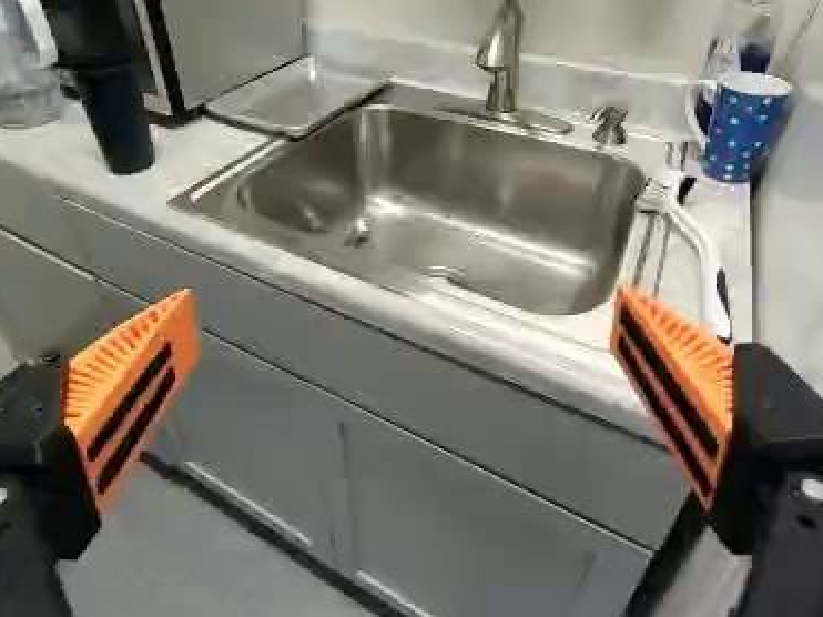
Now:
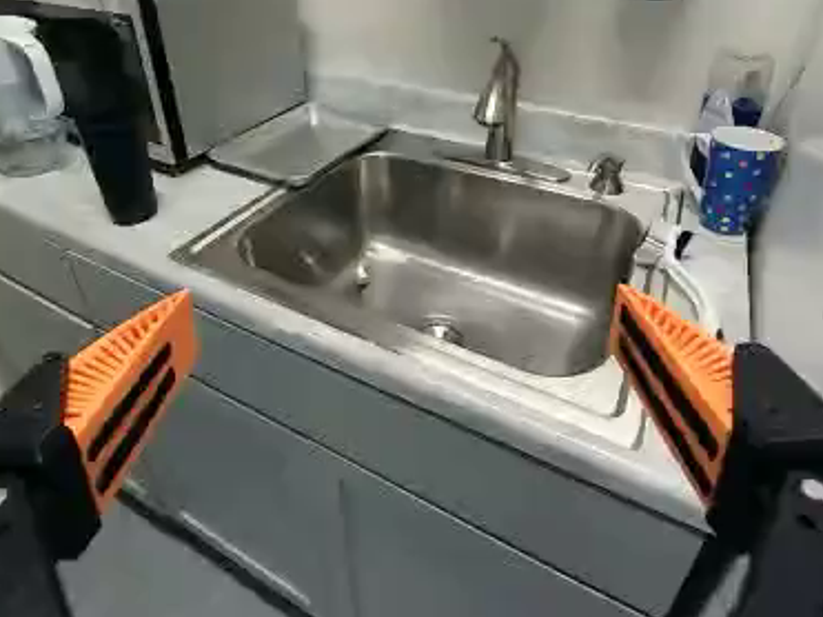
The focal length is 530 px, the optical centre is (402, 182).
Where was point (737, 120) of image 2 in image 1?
[744, 66]
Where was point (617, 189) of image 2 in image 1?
[620, 140]
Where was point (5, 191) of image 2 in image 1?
[2, 144]
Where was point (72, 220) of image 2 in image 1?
[69, 170]
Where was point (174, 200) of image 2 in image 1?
[172, 151]
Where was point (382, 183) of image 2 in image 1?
[383, 138]
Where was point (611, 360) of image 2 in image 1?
[612, 300]
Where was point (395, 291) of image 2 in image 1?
[397, 244]
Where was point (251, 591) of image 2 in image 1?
[257, 535]
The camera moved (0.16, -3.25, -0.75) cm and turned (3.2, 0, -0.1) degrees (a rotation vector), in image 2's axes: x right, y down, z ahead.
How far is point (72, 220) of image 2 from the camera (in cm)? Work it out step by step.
Same point in image 1: (69, 170)
Lens distortion: small
With the camera's turn undone = (69, 170) rotated by (-3.2, 0, 0.1) degrees = (69, 199)
Parallax in y = 199 - 220 = -21 px
Pixels from centre = 199 - 182 = 17 px
Depth = (focal length * move down - pixels from centre * move ahead) / parallax = (530 * (-3.25) - 17 * (-0.75)) / (-21) = (-1722.5 - (-12.75)) / (-21) = -1709.75 / (-21) = 81.4 cm
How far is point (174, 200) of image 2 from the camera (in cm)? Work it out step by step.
Same point in image 1: (172, 151)
Lens distortion: small
With the camera's turn undone = (172, 151) rotated by (-3.2, 0, 0.1) degrees = (172, 180)
Parallax in y = 180 - 200 = -20 px
Pixels from centre = 180 - 182 = -2 px
Depth = (focal length * move down - pixels from centre * move ahead) / parallax = (530 * (-3.25) - (-2) * (-0.75)) / (-20) = (-1722.5 - 1.5) / (-20) = -1724 / (-20) = 86.2 cm
